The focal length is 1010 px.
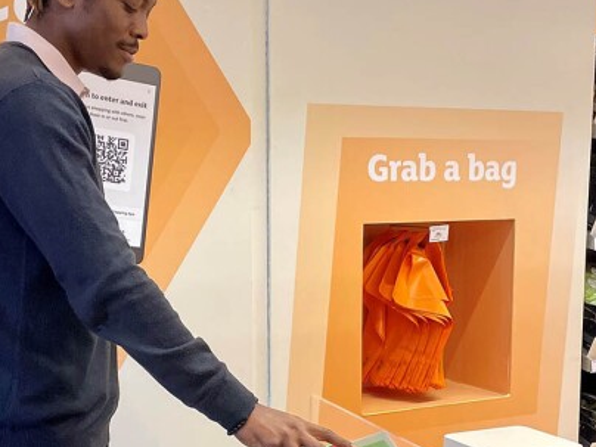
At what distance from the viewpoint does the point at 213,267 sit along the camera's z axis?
2.82 meters

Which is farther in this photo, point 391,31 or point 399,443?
point 391,31

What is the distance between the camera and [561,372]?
351cm

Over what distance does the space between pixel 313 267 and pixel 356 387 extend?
42cm

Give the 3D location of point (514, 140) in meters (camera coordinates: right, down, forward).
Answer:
(0.70, -0.27, 3.31)

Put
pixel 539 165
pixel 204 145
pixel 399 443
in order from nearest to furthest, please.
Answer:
pixel 399 443 < pixel 204 145 < pixel 539 165

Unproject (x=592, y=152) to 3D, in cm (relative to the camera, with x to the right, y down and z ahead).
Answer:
(113, -27, 392)

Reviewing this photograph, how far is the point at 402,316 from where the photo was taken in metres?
3.45

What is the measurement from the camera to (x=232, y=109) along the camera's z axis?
2822mm

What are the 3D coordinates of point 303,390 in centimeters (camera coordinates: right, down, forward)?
(2, 50, 300)

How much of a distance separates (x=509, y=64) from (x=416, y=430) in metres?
1.22

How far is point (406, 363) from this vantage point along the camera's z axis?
340 centimetres

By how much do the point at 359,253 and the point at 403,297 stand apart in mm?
329

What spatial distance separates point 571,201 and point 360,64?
3.18 feet

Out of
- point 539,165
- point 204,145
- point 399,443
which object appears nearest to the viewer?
point 399,443

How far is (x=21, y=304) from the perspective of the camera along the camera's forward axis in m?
1.72

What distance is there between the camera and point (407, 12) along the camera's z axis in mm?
3072

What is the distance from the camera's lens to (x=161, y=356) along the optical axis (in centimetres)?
162

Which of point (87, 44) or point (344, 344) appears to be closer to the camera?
point (87, 44)

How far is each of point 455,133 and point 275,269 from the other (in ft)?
2.45

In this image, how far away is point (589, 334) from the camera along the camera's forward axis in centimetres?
375

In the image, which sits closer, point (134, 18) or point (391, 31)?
point (134, 18)

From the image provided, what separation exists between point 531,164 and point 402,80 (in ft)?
1.92
